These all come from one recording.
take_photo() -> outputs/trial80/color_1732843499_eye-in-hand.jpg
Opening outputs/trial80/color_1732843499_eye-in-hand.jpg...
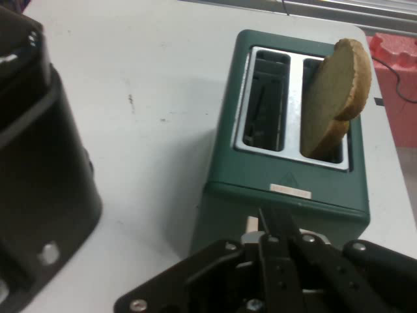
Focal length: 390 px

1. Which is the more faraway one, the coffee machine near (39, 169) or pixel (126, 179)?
pixel (126, 179)
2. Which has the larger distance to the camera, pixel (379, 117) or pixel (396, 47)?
pixel (396, 47)
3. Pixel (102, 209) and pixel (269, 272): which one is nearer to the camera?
pixel (269, 272)
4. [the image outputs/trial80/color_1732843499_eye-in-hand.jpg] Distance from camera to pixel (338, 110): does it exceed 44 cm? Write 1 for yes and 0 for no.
0
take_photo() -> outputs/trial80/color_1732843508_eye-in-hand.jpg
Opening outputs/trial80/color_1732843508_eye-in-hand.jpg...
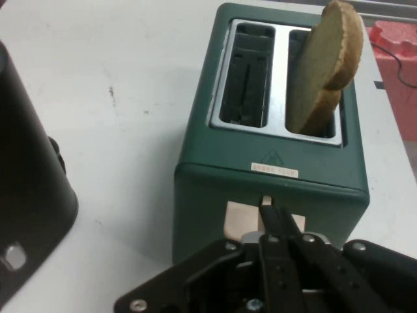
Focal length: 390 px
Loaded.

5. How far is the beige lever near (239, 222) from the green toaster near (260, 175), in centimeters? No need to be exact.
3
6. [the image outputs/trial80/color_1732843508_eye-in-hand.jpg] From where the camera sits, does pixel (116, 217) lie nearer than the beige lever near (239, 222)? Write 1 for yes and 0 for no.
0
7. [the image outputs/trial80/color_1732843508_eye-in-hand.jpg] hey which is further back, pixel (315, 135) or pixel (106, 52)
pixel (106, 52)
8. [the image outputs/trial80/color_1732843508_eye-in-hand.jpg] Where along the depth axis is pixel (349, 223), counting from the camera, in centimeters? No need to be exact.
26
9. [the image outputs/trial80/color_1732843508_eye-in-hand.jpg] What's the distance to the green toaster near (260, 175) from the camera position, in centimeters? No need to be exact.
25
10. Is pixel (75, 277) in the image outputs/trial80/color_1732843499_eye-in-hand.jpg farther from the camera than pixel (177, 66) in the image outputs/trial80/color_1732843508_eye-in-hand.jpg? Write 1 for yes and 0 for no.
0
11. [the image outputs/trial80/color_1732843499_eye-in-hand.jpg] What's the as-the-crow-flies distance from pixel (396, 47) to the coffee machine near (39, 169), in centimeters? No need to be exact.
104
